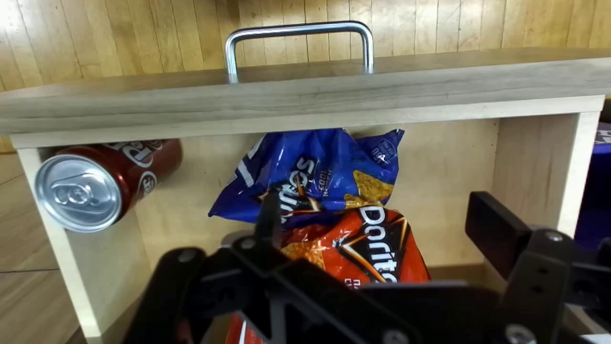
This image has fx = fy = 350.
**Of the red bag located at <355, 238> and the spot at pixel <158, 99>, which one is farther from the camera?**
Of the two, the spot at pixel <158, 99> and the red bag located at <355, 238>, the farther is the red bag located at <355, 238>.

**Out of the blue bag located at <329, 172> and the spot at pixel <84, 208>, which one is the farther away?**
Of the two, the blue bag located at <329, 172> and the spot at pixel <84, 208>, the farther is the blue bag located at <329, 172>.

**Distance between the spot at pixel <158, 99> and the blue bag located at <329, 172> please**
The real-world distance between the spot at pixel <158, 99> and the blue bag located at <329, 172> is approximately 0.130 meters.

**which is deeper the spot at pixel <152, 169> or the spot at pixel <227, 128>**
Of the two, the spot at pixel <152, 169> and the spot at pixel <227, 128>, the farther is the spot at pixel <152, 169>.

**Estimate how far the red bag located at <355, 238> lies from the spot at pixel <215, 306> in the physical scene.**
The distance of the spot at pixel <215, 306> from the red bag located at <355, 238> is about 0.165 meters.

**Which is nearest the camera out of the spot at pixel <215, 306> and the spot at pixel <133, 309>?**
In this photo, of the spot at pixel <215, 306> and the spot at pixel <133, 309>, the one closer to the camera is the spot at pixel <215, 306>.

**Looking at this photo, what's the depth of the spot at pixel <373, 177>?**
The estimated depth of the spot at pixel <373, 177> from the camera is 0.272 meters.

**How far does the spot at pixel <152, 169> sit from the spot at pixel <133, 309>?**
The actual distance between the spot at pixel <133, 309> and the spot at pixel <152, 169> is close to 0.158 meters.

